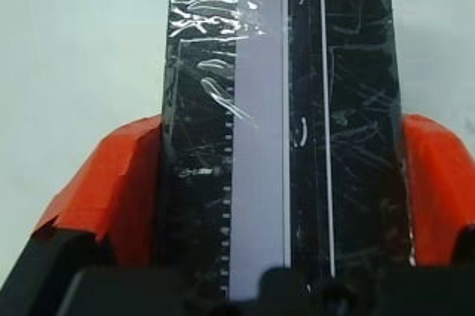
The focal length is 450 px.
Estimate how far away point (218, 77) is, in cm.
11.3
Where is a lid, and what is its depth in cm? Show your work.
Location: (279, 63)
Edges: (161, 114), (399, 107)
Span in the image = sqrt((399 - 161)^2 + (114 - 107)^2) = 238 px
Physical span: about 5.9 cm
Distance = focal length * physical span / span in the image = 450 * 5.9 / 238 = 11.2 cm
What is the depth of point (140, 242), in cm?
9.7
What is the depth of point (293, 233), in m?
0.100
